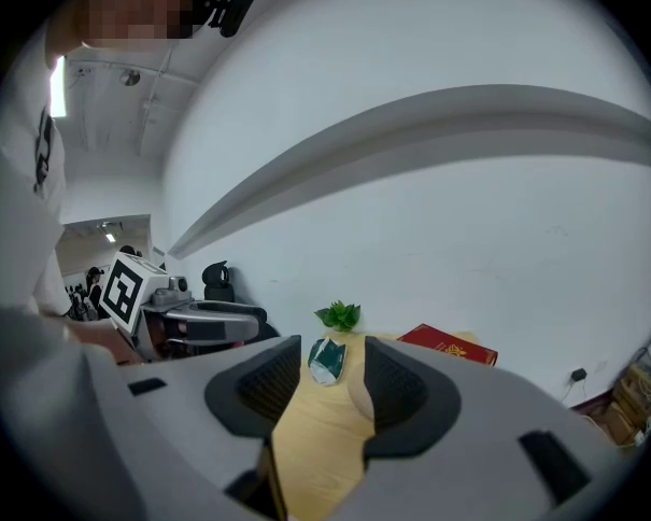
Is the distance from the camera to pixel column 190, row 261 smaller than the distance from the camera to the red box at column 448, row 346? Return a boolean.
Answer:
False
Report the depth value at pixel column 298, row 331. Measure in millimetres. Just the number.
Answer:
872
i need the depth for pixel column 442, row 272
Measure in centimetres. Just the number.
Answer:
47.3
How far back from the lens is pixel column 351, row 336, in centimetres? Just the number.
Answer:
65.6
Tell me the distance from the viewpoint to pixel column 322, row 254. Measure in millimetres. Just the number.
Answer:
700
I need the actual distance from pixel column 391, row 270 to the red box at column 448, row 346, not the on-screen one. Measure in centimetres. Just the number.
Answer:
31.1
